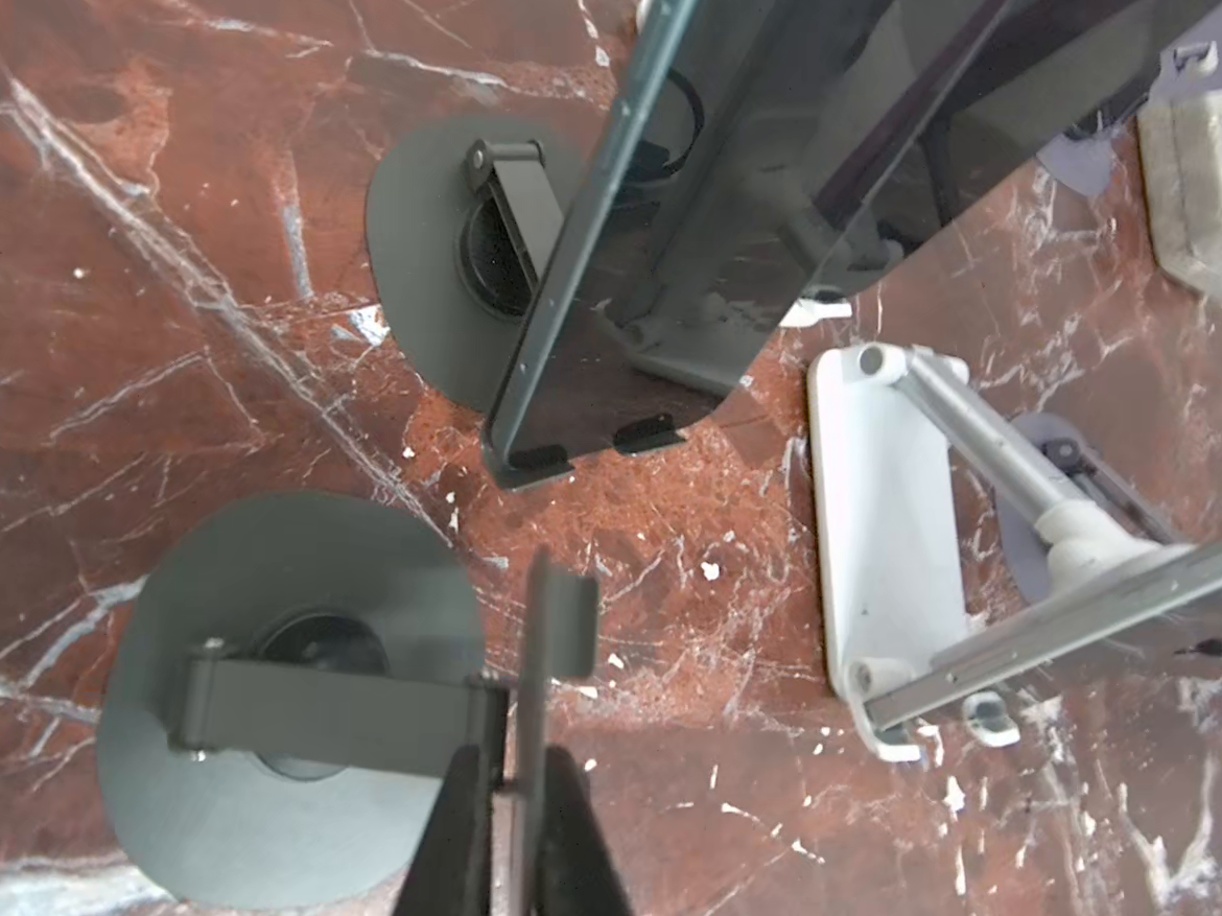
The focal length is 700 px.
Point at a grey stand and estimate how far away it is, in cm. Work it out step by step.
Position in the image: (479, 180)
Opposite edges: (407, 359), (501, 115)
Span in pixels = √((501 − 407)² + (359 − 115)²) = 261 px
Real span ≈ 7.7 cm
Distance = focal length × real span / span in pixels = 700 × 7.7 / 261 = 20.7 cm
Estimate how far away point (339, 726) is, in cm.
12.5
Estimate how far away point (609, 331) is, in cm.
14.1
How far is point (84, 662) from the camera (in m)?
0.142
